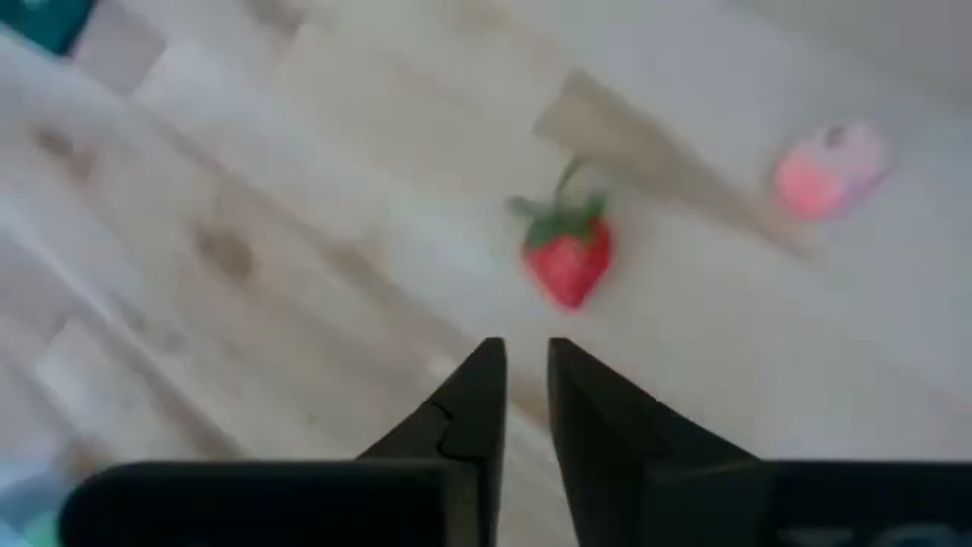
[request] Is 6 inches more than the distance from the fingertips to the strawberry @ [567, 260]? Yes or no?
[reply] yes
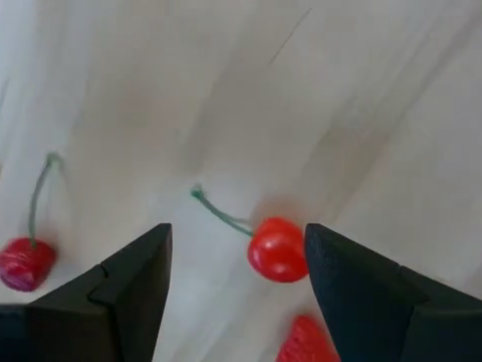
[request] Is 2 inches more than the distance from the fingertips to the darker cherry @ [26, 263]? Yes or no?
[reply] no
